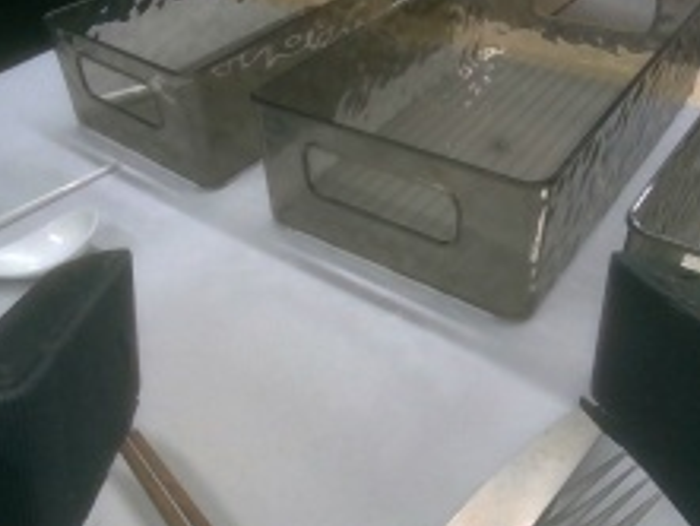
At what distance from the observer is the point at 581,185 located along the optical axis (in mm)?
304

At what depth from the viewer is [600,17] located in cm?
47.0

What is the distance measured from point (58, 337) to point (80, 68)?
0.401 m

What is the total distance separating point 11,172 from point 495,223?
317mm

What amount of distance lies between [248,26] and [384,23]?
0.674 ft

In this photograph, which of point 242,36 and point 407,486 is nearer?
point 407,486

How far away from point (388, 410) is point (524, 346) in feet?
0.222

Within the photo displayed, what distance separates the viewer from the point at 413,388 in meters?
0.290

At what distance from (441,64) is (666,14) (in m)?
0.143

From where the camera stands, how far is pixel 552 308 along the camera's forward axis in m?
0.321

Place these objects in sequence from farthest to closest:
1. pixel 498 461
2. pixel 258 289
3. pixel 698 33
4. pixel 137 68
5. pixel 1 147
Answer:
1. pixel 1 147
2. pixel 698 33
3. pixel 137 68
4. pixel 258 289
5. pixel 498 461

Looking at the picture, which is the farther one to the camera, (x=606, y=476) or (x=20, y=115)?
(x=20, y=115)

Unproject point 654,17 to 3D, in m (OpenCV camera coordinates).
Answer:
(0.195, -0.159, 0.452)

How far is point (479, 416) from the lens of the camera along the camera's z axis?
278mm

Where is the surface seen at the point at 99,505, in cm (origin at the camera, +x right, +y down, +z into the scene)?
(-9.4, 9.1, 25.4)

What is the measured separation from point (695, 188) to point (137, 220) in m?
0.290

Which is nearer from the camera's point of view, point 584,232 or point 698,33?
point 584,232

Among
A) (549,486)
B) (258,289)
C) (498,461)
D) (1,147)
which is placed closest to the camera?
(549,486)

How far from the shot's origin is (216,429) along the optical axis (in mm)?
279

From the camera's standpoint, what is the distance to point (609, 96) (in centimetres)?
45.7

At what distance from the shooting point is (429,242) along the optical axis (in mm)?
314

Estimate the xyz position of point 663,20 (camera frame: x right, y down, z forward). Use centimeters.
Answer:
(20.0, -15.5, 44.8)

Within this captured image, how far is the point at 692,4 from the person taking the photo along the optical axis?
0.435 metres
